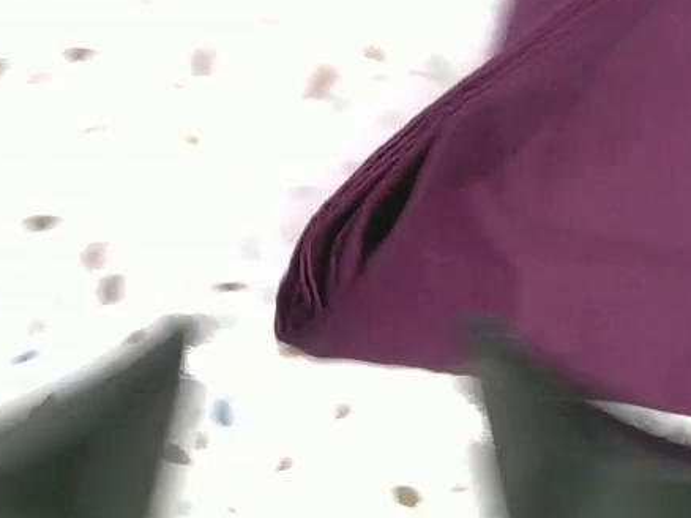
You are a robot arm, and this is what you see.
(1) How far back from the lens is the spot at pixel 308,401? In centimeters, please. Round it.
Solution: About 38cm
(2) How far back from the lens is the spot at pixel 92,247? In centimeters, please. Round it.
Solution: About 39cm
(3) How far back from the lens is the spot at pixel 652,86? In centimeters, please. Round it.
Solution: About 35cm
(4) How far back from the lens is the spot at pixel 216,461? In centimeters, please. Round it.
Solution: About 39cm
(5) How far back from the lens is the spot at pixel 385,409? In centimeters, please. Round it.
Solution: About 38cm
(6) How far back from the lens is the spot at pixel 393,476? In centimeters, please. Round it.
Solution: About 38cm
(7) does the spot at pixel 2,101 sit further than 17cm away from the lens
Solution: Yes
